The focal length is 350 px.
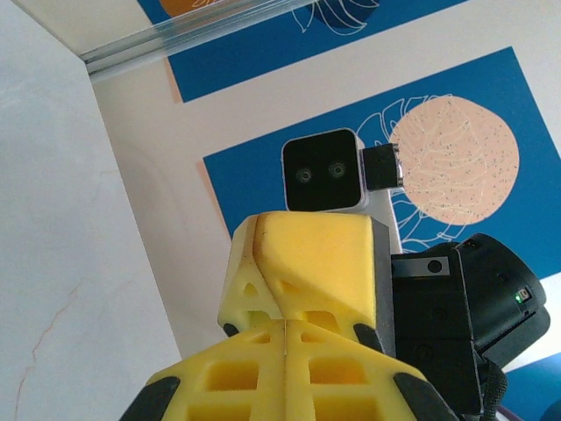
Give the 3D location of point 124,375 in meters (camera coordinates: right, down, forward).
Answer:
(-0.175, 0.186, 0.379)

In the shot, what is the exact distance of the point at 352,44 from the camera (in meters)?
0.649

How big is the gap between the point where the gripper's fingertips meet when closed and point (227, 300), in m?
0.020

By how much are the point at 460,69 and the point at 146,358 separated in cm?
71.4

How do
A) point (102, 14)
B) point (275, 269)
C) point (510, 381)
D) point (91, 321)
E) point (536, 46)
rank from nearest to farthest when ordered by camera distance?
point (275, 269)
point (91, 321)
point (102, 14)
point (510, 381)
point (536, 46)

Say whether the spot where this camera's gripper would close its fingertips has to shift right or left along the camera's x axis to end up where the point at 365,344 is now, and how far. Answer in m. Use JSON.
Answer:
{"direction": "right", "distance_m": 0.021}

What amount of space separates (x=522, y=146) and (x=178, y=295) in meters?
0.686

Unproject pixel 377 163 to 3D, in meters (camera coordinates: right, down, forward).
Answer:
(0.049, -0.023, 0.177)

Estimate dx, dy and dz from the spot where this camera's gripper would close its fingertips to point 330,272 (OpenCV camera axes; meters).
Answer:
(0.011, -0.018, -0.003)

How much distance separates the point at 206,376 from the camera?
0.211ft

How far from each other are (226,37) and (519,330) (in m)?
0.648

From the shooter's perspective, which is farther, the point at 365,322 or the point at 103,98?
the point at 103,98

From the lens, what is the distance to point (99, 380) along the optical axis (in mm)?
338

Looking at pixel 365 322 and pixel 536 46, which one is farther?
pixel 536 46

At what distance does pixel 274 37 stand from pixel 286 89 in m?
0.106

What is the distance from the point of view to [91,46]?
60.8 centimetres

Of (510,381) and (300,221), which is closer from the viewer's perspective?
(300,221)

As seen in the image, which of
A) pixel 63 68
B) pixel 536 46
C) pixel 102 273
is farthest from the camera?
pixel 536 46

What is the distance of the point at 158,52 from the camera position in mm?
641

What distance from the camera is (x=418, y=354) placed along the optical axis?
13.0cm

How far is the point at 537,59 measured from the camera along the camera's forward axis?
25.40 inches

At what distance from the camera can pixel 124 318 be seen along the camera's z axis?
422mm

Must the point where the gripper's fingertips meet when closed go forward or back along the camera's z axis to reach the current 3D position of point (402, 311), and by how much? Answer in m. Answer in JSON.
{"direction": "forward", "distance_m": 0.049}

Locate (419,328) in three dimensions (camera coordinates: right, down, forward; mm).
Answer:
(55, 48, 136)

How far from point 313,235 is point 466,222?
24.40 inches

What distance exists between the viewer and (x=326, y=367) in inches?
2.81

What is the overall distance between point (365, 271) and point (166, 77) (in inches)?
25.86
